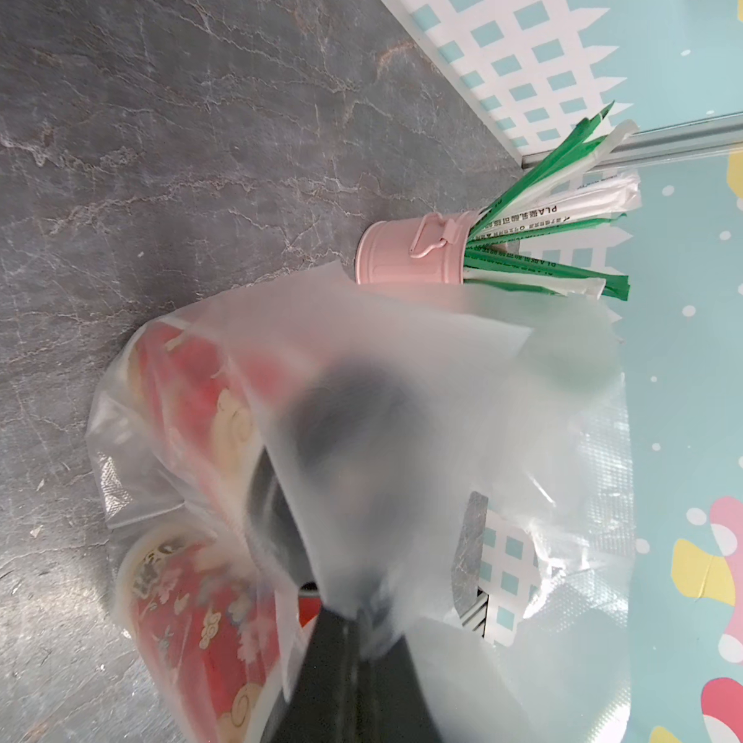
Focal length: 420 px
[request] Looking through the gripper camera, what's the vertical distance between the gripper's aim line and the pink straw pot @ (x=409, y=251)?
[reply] Up by 0.005 meters
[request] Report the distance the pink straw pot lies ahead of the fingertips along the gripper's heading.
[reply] 0.297 meters
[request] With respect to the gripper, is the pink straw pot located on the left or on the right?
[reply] Right
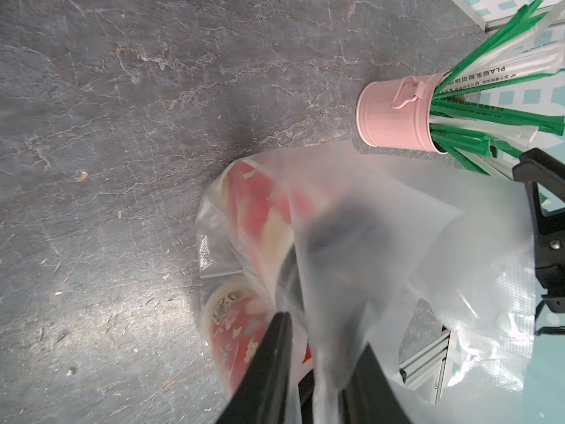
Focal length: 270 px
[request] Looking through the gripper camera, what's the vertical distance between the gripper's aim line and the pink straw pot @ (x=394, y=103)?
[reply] Up by 0.014 meters
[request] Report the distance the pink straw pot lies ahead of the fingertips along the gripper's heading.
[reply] 0.279 meters
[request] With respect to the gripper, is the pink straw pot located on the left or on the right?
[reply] Right
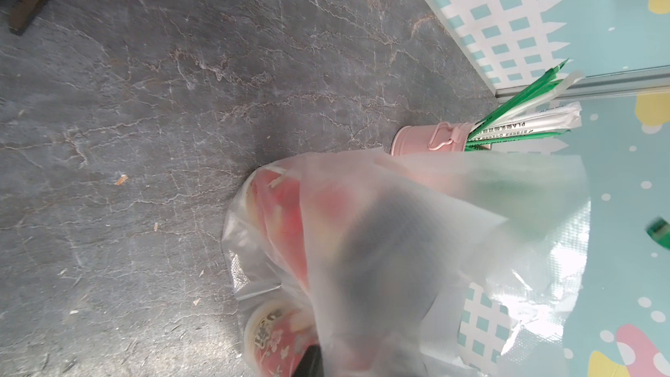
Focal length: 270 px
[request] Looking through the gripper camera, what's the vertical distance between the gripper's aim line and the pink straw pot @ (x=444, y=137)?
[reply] Up by 0.001 meters
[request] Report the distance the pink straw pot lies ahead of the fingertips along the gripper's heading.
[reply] 0.297 meters
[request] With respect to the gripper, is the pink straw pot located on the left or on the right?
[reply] Right
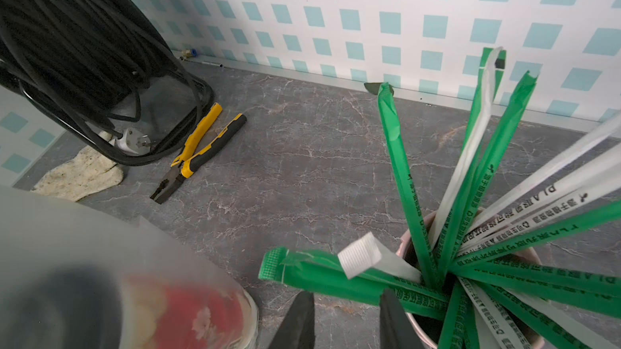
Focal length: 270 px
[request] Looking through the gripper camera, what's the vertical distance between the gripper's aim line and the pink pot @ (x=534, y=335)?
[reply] Down by 0.068 meters
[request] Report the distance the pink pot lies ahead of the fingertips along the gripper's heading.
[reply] 0.036 meters
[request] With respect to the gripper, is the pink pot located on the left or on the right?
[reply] Right
